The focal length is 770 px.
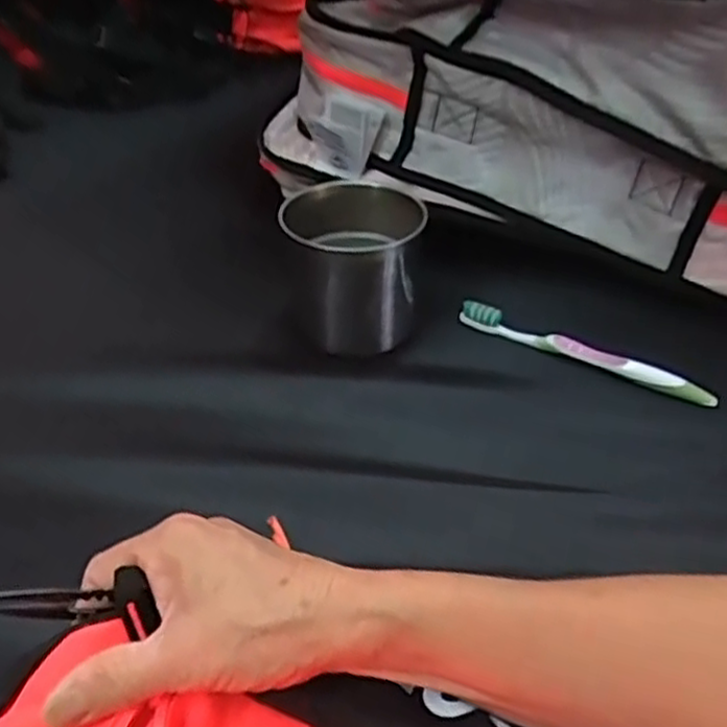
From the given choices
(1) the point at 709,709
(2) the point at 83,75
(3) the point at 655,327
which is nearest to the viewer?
(1) the point at 709,709

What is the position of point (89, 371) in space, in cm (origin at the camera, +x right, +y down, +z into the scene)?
(-18.8, 0.5, 53.0)

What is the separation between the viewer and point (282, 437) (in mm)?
487

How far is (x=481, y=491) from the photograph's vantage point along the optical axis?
452 millimetres

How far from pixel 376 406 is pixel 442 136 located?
25.6 cm

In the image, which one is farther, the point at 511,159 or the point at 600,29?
the point at 511,159

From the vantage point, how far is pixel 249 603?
298 mm

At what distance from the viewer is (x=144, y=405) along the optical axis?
49.9 centimetres

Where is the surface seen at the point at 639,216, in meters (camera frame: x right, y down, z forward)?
(0.210, -0.112, 0.586)

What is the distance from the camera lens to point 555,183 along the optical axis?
605mm

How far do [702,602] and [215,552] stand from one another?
19.4 cm

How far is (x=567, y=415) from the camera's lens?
511 mm

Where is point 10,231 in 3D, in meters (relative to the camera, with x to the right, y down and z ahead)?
(-0.338, -0.127, 0.738)

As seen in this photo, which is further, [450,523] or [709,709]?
[450,523]

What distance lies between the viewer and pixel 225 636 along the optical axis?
293mm

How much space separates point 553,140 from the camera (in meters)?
0.59

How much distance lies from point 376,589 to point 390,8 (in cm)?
50.8

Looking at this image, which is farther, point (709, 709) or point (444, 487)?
point (444, 487)

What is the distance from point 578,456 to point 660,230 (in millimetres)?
206

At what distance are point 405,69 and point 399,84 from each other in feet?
0.06

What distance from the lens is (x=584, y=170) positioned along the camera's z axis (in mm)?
592

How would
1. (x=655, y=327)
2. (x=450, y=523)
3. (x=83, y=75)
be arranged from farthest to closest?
1. (x=83, y=75)
2. (x=655, y=327)
3. (x=450, y=523)

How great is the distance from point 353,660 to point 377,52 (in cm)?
49.9
